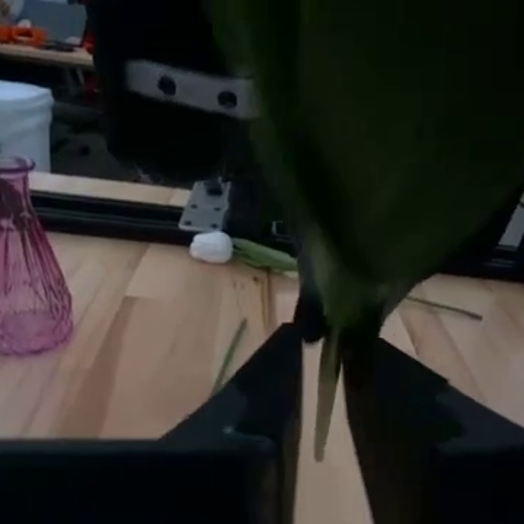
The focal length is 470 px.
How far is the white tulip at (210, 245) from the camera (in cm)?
53.7
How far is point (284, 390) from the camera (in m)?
0.07
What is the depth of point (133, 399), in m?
0.35
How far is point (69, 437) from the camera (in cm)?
30.9
